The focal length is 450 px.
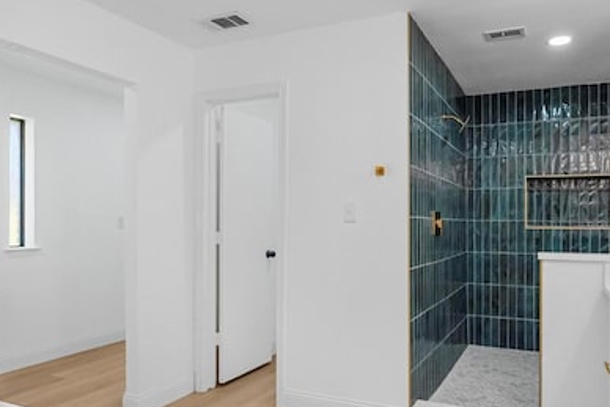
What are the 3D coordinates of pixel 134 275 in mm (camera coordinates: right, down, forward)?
(-1027, 455, 3014)

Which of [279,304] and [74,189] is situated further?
[74,189]

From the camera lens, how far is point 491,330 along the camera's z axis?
4098 mm

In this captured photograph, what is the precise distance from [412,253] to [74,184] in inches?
130

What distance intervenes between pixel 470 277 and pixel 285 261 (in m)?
2.18

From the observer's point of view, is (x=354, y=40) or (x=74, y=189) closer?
(x=354, y=40)

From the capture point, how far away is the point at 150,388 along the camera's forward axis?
2.99 m

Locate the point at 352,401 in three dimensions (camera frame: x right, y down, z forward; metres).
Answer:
(0.30, 1.19, 2.67)

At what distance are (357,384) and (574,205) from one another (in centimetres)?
260

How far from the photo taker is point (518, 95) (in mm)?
4033

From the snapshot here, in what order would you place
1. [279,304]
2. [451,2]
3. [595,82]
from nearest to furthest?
[451,2]
[279,304]
[595,82]

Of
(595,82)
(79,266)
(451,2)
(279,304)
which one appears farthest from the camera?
(79,266)

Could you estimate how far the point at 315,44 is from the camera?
292 cm

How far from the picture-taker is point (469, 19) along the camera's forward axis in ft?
8.72

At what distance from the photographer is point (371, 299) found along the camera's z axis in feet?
8.67

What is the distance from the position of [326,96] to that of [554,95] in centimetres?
237

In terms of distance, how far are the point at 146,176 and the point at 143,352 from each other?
3.60ft

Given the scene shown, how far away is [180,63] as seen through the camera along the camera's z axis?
133 inches

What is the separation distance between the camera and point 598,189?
144 inches

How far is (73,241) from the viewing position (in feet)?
14.7

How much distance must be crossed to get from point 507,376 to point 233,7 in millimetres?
3159

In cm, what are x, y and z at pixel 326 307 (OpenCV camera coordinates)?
(15, 65, 280)

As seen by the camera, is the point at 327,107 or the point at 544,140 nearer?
the point at 327,107
